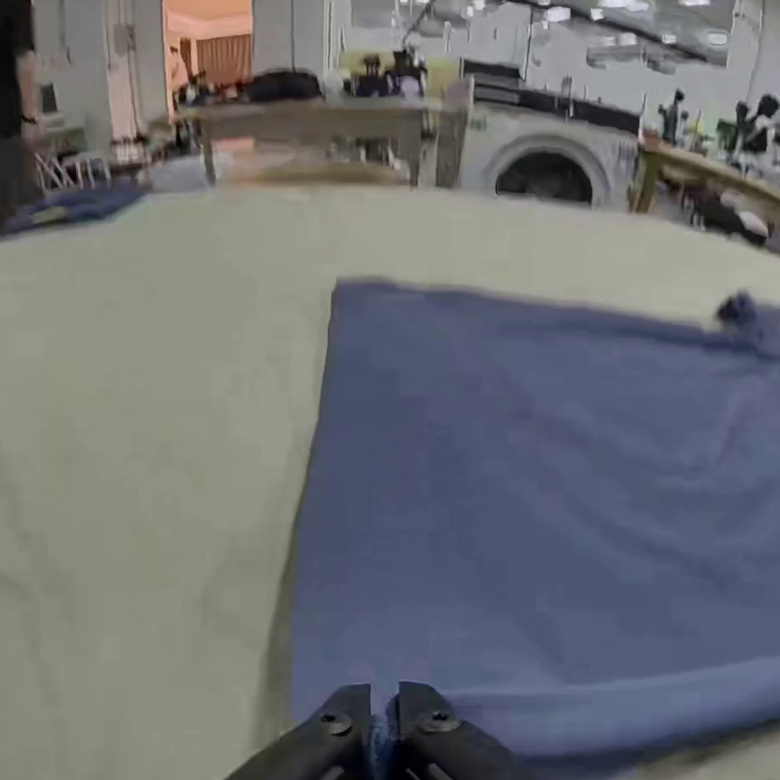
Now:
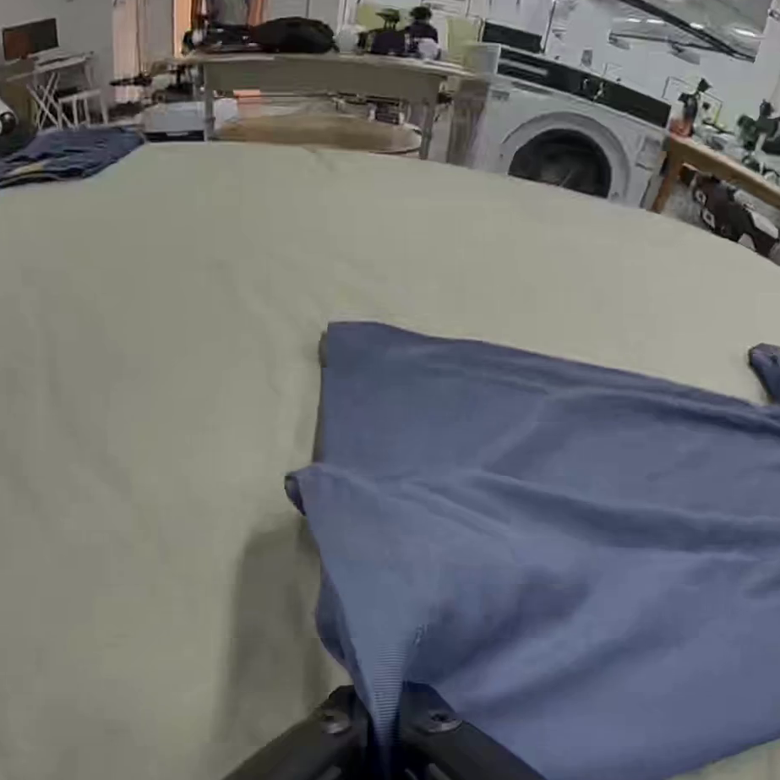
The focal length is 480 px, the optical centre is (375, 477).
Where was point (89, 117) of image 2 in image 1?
[92, 177]
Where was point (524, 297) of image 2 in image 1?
[504, 284]
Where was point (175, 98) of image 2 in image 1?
[174, 154]
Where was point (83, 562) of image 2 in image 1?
[116, 496]
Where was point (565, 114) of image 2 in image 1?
[542, 135]
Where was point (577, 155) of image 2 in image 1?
[562, 177]
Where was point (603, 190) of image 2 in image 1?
[586, 202]
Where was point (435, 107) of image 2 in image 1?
[421, 143]
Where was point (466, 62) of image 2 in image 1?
[446, 95]
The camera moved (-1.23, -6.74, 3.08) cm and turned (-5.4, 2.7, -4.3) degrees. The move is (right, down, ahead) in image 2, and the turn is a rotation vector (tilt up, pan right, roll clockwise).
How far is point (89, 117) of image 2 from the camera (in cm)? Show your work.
In image 1: (92, 177)
Lens distortion: too large to triangulate
Depth ≈ 283.6 cm
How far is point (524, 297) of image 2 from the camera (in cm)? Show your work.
In image 1: (504, 284)
Lens distortion: too large to triangulate
Depth ≈ 44.2 cm
